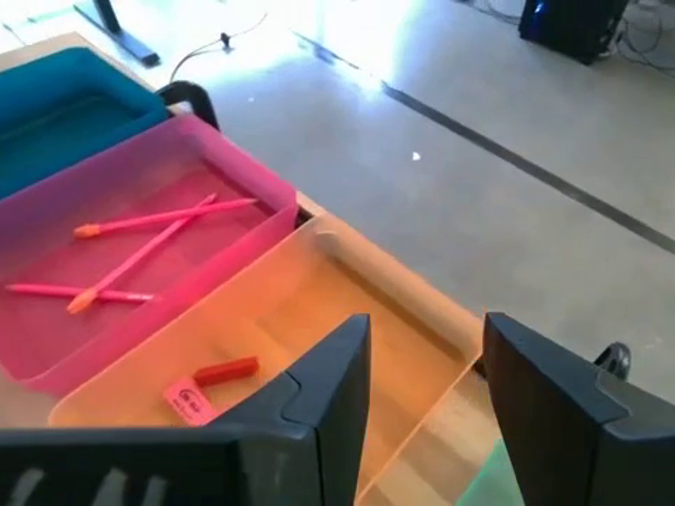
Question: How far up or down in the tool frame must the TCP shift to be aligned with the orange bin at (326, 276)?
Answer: Down: 0.121 metres.

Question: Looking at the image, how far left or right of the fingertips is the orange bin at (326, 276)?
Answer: Left: 0.074 metres.

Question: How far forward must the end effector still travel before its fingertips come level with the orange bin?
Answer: 0.315 metres.

